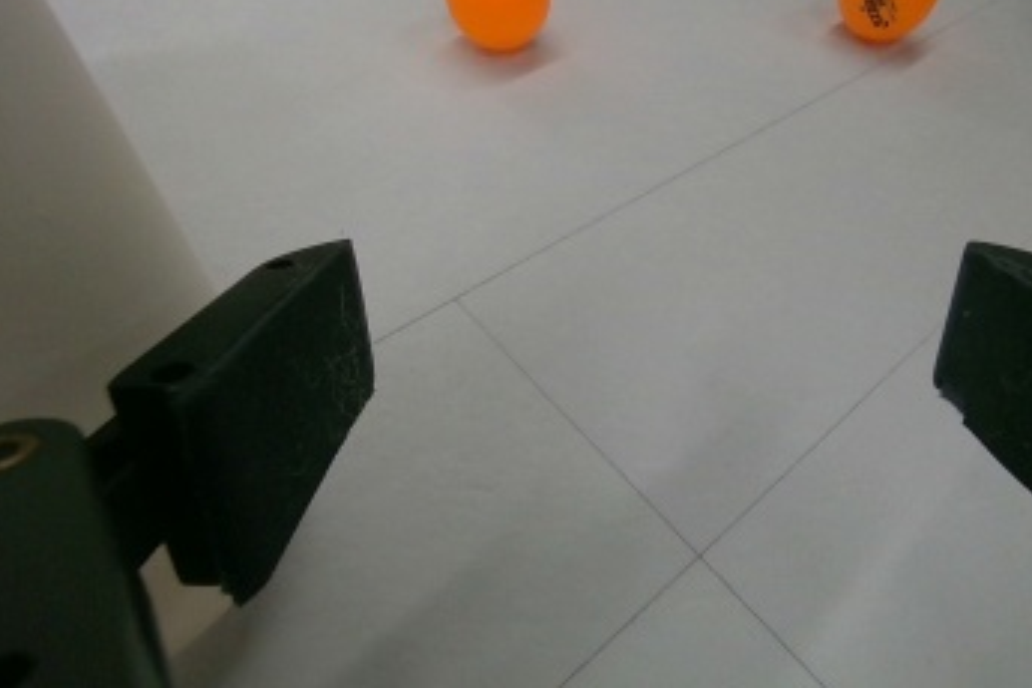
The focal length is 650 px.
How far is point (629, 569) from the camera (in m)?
0.13
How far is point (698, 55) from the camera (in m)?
0.26
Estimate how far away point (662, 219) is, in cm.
19.9
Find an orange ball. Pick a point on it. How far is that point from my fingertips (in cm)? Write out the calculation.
Where the fingertips would meet: pixel (641, 301), depth ~ 10.8 cm
Orange ball: pixel (495, 22), depth ~ 23.9 cm
Forward = object depth - fingertip depth = 23.9 - 10.8 = 13.1 cm
Right of the fingertips ~ -4.8 cm
Down from the fingertips ~ -10.9 cm
Total distance = sqrt(forward**2 + right**2 + down**2) = sqrt(13.1**2 + (-4.8)**2 + (-10.9)**2) = 17.7 cm
